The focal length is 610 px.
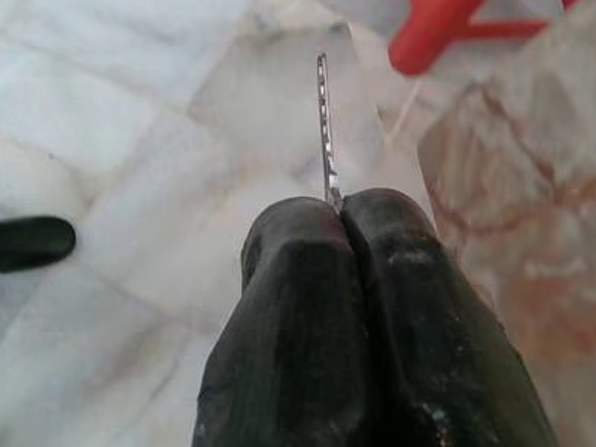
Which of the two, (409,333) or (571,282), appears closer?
(409,333)

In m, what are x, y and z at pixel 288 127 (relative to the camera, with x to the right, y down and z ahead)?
(-0.015, -0.143, 0.885)

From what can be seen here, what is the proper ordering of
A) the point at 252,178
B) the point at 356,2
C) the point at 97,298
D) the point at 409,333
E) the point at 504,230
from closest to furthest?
the point at 409,333, the point at 504,230, the point at 97,298, the point at 252,178, the point at 356,2

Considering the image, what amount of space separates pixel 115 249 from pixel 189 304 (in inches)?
4.48

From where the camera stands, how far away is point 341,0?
3.238 ft

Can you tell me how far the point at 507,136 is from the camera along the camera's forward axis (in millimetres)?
591

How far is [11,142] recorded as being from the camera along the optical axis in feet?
2.431

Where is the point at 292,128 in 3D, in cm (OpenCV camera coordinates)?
(-0.8, -14.1, 88.6)

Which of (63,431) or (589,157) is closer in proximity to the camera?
(589,157)

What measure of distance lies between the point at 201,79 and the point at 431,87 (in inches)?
14.53

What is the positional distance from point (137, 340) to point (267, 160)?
30.0 centimetres

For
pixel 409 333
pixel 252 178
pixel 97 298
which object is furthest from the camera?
pixel 252 178

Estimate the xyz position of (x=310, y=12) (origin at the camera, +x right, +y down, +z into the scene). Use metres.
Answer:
(0.020, -0.343, 0.965)

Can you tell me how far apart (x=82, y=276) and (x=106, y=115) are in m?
0.212

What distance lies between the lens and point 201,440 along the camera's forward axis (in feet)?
0.202

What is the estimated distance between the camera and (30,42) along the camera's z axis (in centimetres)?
78.9

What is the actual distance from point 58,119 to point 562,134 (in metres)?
0.588

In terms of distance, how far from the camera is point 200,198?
814 millimetres

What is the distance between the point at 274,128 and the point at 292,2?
9.29 inches

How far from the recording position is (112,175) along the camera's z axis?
780 millimetres

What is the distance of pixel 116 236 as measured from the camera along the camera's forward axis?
0.757 metres

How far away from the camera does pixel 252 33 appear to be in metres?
0.925

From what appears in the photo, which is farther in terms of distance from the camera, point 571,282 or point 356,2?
point 356,2
